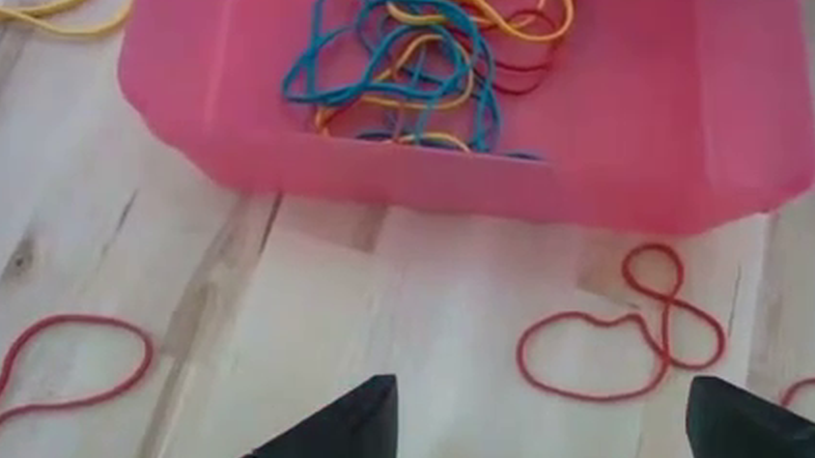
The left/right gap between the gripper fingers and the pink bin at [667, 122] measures 8 cm to the right.
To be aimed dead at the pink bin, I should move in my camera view up.
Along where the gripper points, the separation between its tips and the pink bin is 23 cm.
